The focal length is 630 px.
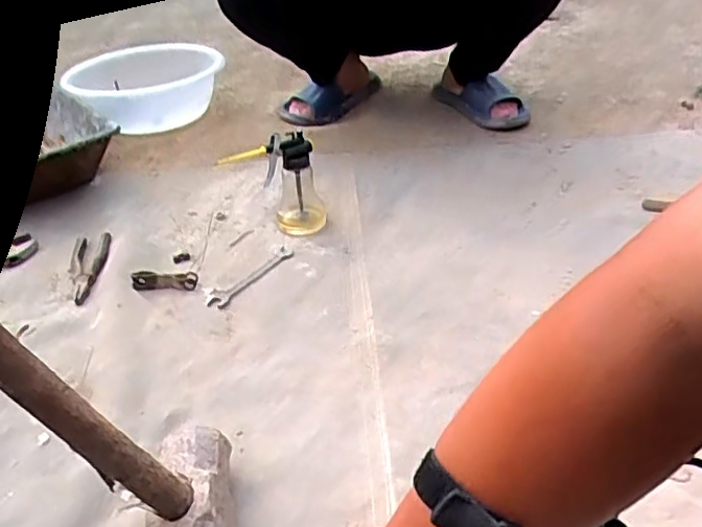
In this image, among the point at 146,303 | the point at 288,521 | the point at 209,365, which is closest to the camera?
the point at 288,521

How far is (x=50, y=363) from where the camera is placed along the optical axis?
0.738m

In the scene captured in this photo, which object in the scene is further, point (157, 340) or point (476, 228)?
point (476, 228)

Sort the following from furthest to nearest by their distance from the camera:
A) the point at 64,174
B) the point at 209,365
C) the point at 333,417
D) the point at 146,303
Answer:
the point at 64,174 → the point at 146,303 → the point at 209,365 → the point at 333,417

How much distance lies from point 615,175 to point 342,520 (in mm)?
727

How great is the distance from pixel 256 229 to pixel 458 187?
1.133 ft

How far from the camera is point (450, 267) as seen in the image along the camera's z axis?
2.985 feet

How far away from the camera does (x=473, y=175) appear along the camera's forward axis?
1.089 meters

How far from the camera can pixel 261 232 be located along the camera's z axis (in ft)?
3.304

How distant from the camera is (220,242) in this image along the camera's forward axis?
0.987 metres

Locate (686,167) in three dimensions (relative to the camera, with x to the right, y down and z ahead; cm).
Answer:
(54.9, -15.6, 102.7)

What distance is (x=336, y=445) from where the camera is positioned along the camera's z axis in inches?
25.55

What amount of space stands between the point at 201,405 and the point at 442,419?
0.271 meters

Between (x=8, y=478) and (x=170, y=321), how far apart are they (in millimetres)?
260

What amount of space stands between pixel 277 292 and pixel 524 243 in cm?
37.9

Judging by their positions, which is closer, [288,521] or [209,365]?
[288,521]

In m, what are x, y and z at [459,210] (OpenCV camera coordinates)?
(0.174, -0.085, 1.009)

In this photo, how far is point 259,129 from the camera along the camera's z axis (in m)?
1.346

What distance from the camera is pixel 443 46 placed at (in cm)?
146.1

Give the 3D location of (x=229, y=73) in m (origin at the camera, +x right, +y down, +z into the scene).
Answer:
(-0.316, -0.493, 1.632)

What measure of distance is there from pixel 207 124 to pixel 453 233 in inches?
25.86

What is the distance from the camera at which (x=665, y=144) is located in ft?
3.412
